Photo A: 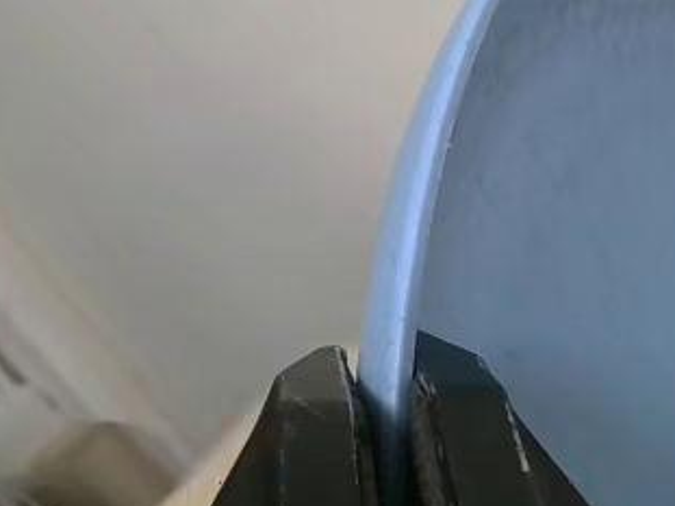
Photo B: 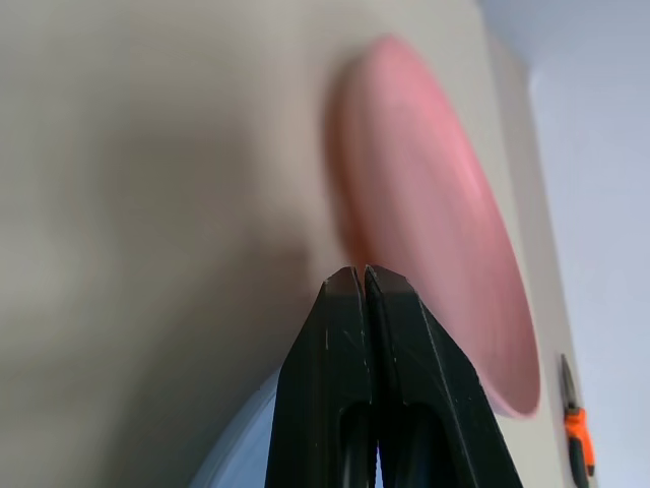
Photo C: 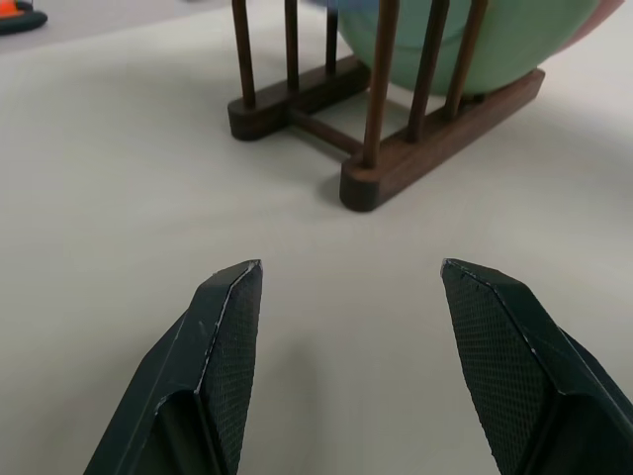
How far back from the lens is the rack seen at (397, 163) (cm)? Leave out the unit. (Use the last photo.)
19.7
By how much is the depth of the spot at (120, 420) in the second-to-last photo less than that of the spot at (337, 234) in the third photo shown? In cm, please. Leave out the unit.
9.7
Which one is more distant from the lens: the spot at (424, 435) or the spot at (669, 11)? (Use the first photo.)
spot at (669, 11)
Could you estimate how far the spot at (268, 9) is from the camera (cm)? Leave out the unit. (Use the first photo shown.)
81.9
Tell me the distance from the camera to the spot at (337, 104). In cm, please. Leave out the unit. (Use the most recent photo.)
28.1
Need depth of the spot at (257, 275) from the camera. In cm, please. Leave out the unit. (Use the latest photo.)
10.0
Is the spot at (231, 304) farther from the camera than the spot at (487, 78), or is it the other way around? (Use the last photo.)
spot at (487, 78)
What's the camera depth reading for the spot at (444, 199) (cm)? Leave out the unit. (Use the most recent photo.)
20.7
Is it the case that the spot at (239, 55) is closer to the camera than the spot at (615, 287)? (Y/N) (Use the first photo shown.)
N
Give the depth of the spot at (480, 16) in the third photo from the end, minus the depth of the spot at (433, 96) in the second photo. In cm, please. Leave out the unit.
-12.7
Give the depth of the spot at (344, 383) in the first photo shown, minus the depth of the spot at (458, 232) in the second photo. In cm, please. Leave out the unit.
-15.9
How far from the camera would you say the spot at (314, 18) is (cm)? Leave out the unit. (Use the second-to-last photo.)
16.1
